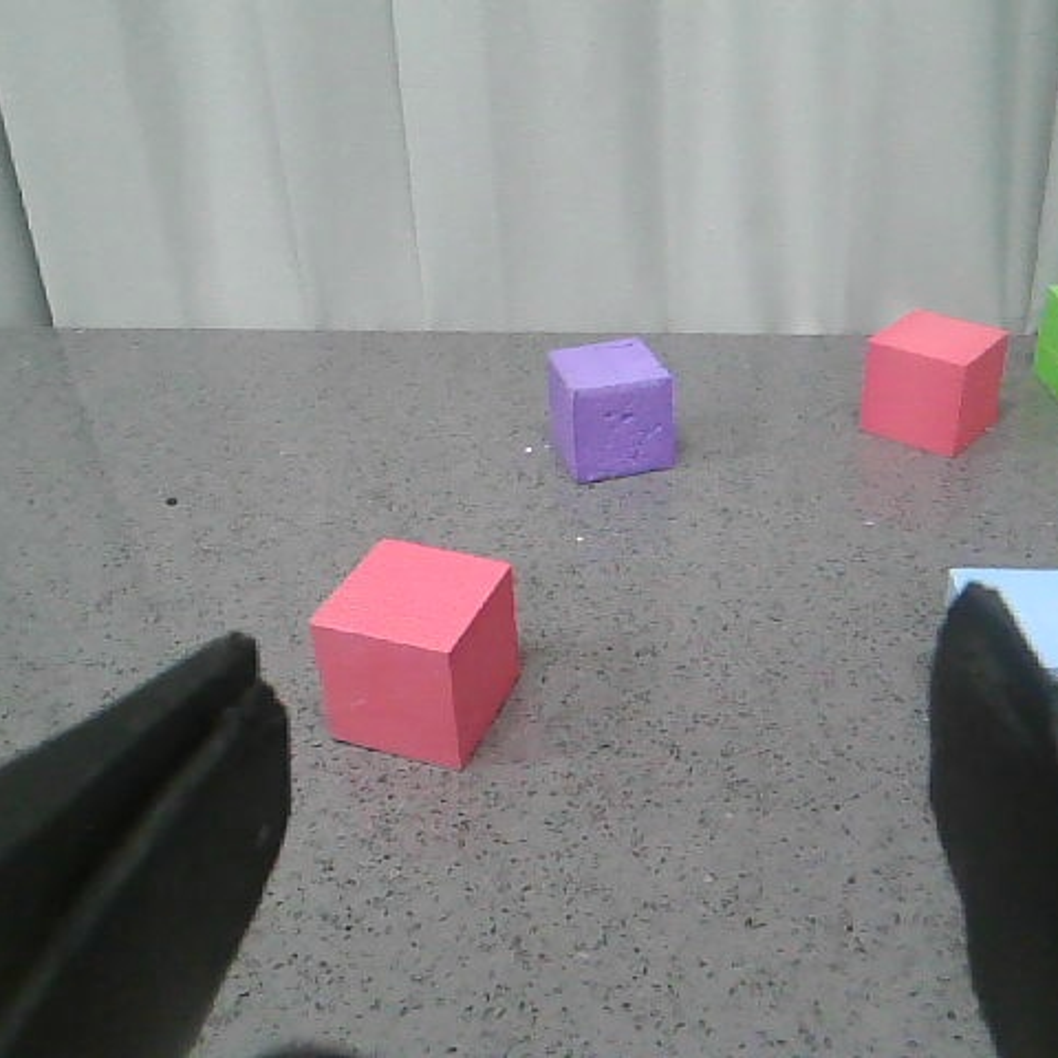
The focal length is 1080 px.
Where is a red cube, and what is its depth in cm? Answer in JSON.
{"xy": [415, 633], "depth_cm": 40.5}
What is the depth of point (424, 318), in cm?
81.2
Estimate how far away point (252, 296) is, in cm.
81.1
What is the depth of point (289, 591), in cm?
53.3
